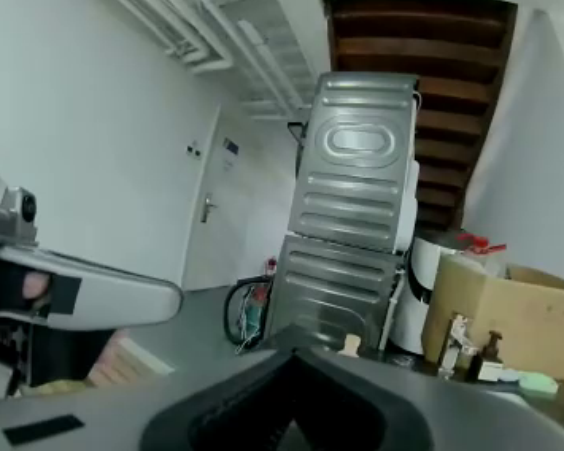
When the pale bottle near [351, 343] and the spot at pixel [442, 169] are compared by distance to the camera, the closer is the pale bottle near [351, 343].
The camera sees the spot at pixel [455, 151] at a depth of 1.74 m.
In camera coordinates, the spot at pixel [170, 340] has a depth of 1.60 m.
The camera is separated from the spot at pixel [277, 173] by 3.80 m.
